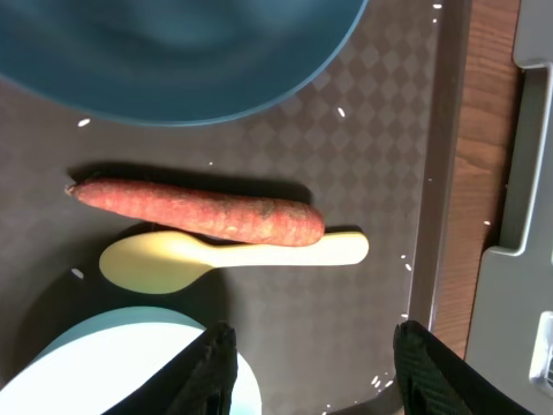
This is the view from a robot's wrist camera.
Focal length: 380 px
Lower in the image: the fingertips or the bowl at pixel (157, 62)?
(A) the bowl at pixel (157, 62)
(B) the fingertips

(B) the fingertips

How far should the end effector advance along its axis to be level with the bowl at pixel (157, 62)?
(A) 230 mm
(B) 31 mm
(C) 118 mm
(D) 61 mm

(C) 118 mm

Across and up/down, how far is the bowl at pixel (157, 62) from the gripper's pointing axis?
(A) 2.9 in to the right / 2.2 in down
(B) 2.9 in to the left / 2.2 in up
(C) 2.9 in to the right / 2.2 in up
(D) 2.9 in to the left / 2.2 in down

(B) 2.9 in to the left / 2.2 in up

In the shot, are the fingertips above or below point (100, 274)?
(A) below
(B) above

(A) below

